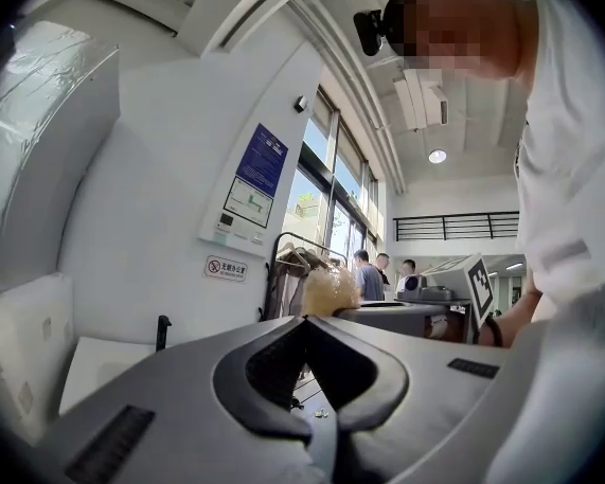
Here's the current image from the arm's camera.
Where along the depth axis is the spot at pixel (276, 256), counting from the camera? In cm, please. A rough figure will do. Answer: The depth is 105 cm.
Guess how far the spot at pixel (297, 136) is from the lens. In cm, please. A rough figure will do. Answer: Roughly 125 cm from the viewpoint.
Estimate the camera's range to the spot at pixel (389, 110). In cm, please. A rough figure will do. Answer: Estimated at 315 cm.
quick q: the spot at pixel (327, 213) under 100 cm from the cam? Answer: no
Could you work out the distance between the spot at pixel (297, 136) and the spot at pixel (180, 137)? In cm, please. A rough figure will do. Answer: Roughly 96 cm.
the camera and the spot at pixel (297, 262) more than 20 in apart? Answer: yes
